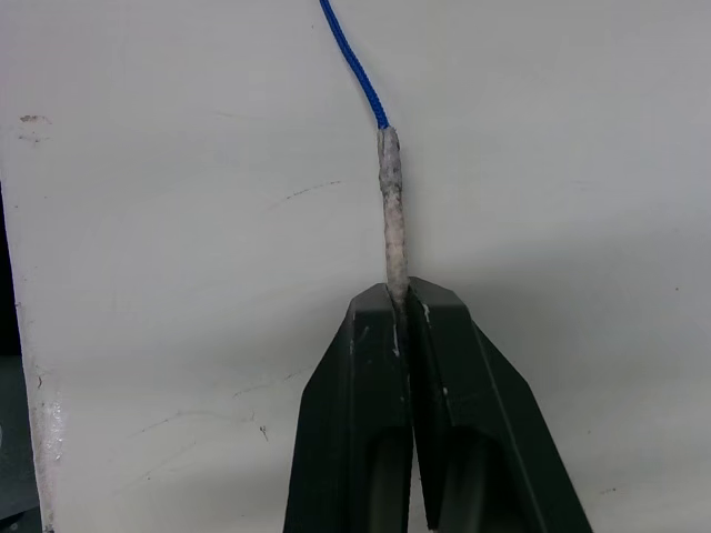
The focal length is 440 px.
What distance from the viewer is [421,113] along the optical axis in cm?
10.5

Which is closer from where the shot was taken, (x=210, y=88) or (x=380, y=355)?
(x=380, y=355)

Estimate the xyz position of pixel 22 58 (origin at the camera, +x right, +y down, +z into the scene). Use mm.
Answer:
(-86, -53, 110)

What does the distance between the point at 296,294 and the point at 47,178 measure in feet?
0.226

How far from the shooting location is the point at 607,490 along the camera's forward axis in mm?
94

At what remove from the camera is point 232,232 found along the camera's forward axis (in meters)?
0.103

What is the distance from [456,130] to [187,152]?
66mm

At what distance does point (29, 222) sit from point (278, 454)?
0.267ft

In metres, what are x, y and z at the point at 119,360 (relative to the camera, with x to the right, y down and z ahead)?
(-0.054, 0.022, 0.099)

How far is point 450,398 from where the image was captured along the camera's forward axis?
62mm

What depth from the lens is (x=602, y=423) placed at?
9.6 centimetres

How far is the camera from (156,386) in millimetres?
98

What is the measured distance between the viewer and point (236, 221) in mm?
103

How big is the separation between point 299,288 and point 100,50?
0.082m

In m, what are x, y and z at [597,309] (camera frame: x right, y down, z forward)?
(0.056, 0.011, 0.100)

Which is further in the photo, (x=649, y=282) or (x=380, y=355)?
(x=649, y=282)

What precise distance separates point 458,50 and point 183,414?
109 mm

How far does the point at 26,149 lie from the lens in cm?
10.7

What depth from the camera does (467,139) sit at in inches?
4.12

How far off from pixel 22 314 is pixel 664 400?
0.488 ft
